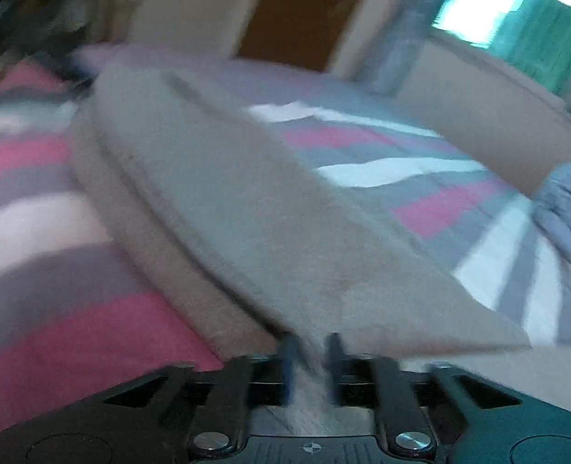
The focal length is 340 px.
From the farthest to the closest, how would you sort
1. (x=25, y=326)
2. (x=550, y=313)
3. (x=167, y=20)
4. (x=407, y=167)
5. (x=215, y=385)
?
(x=167, y=20), (x=407, y=167), (x=550, y=313), (x=25, y=326), (x=215, y=385)

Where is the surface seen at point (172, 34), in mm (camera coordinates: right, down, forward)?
(-823, -1398, 2035)

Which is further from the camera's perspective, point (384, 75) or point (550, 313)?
point (384, 75)

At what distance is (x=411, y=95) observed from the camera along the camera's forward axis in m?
1.632

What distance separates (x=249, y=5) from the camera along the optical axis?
82.42 inches

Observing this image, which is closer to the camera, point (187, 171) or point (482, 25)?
point (187, 171)

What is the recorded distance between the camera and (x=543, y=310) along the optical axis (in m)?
0.303

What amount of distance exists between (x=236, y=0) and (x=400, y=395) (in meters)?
2.762

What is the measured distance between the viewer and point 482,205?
52.9 centimetres

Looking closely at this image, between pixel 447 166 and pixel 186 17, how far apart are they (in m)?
2.207

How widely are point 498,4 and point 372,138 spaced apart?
1.631 m

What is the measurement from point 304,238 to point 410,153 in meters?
0.467

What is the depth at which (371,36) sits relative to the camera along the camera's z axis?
153.5cm

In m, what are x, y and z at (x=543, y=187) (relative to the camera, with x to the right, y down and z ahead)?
(0.626, -0.122, 0.659)

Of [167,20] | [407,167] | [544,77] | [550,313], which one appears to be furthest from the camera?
[167,20]

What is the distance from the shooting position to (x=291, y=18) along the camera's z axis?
191.1 cm

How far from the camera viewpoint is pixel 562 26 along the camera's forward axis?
107.1cm

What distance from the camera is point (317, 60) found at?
1877 millimetres

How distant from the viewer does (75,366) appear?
0.363 feet

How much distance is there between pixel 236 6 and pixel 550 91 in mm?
2179

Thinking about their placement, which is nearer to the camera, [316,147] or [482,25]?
[316,147]

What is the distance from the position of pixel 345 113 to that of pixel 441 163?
0.222m

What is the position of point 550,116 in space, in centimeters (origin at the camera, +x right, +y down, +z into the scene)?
(126.2, -59.2, 121.2)
